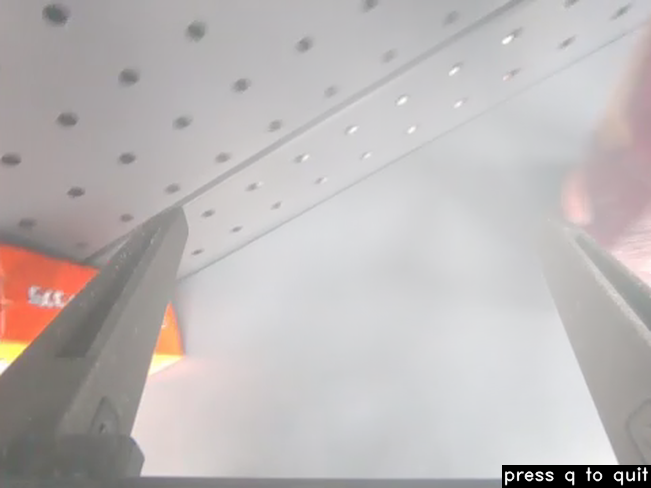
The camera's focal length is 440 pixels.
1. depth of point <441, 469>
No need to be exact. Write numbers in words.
Seven inches
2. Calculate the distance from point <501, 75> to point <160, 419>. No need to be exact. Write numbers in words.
Nine inches
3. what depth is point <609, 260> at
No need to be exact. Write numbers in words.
Four inches
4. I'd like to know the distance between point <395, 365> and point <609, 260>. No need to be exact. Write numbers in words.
Five inches
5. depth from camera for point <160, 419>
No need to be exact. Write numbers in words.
Nine inches
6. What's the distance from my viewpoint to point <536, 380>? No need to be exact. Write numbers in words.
Seven inches
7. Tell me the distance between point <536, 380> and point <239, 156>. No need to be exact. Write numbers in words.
Six inches
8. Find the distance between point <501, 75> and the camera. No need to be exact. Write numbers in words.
Eight inches
